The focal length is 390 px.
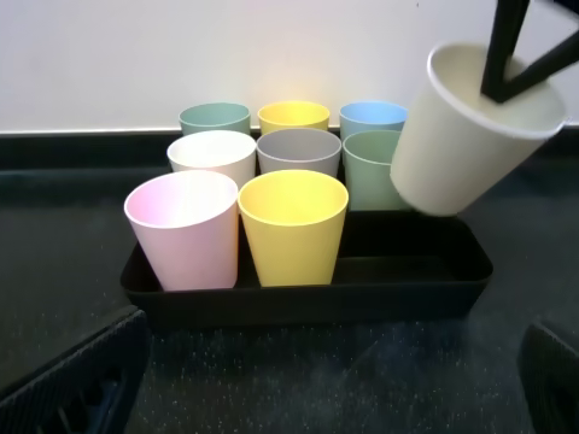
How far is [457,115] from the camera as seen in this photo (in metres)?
0.189

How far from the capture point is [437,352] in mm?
259

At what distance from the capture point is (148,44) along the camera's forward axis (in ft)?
1.420

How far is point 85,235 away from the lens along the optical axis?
0.388m

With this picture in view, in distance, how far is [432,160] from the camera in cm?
21.7

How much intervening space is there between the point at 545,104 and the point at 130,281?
0.914 ft

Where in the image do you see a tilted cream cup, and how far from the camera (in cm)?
[473,139], 19.3 cm

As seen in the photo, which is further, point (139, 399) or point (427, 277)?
point (427, 277)

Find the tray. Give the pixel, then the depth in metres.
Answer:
[299, 305], 0.262 metres

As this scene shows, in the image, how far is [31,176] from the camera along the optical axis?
0.492 metres

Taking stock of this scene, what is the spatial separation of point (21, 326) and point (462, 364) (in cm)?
31.2

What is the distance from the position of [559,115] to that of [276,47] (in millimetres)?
313

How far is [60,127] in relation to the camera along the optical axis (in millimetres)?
484

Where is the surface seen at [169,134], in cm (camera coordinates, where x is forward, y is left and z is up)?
(47.6, 14.3, 9.9)

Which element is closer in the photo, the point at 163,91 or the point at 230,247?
the point at 230,247

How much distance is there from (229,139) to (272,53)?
0.471 feet

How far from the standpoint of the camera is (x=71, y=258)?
1.179 ft

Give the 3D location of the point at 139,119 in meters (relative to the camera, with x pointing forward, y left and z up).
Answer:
(0.479, 0.179, 0.116)

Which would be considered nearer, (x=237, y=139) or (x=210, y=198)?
(x=210, y=198)
